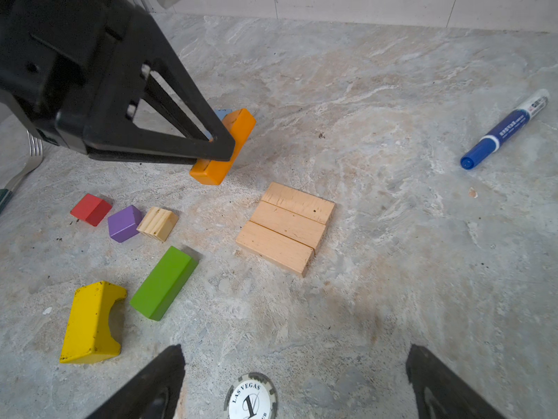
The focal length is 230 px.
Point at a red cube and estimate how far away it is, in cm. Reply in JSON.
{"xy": [91, 208], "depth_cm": 28.2}
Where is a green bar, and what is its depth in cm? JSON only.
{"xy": [163, 283], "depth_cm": 22.1}
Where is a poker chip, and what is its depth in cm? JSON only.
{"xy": [249, 396], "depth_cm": 17.9}
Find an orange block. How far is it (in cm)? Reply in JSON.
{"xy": [241, 131], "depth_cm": 17.8}
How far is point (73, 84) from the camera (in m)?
0.100
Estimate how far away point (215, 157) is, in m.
0.159
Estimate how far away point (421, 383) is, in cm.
8.1
